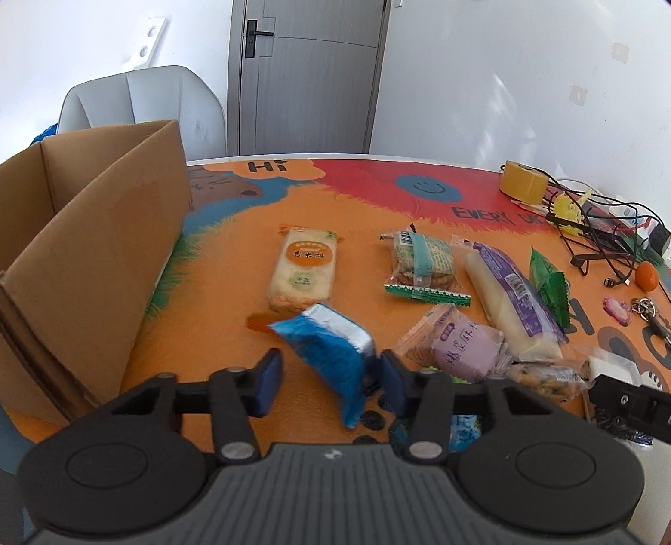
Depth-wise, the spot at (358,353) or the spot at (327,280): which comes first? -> the spot at (358,353)
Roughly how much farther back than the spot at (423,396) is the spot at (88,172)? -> approximately 12.7 centimeters
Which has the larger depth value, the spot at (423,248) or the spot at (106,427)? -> the spot at (423,248)
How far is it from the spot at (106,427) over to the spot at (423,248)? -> approximately 22.6 centimeters
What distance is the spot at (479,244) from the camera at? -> approximately 24.6 centimeters
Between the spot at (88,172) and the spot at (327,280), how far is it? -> approximately 23.3 centimeters
